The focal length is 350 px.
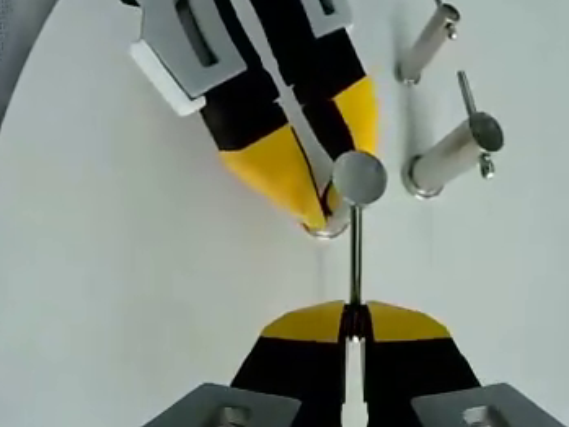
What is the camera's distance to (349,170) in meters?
0.11

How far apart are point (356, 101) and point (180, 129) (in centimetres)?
10.0

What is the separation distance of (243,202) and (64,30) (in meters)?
0.18

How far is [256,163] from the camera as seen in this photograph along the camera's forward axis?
11.5 cm

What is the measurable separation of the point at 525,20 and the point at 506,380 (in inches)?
12.34

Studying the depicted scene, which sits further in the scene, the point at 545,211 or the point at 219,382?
the point at 545,211

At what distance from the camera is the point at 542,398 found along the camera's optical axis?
0.522 feet

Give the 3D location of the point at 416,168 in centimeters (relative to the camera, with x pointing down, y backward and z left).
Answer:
(-2.3, -17.3, -7.0)

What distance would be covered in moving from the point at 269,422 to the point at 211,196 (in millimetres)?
131

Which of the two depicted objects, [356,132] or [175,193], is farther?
[175,193]

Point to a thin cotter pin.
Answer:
(352, 250)

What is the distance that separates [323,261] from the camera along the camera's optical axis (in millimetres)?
171

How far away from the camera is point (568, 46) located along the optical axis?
233 mm

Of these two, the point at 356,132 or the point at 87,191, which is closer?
the point at 356,132

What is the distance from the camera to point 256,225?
172 mm

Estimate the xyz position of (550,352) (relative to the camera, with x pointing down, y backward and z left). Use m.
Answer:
(0.104, -0.167, -0.167)

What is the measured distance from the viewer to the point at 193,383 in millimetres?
153

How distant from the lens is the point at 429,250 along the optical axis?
0.18 metres
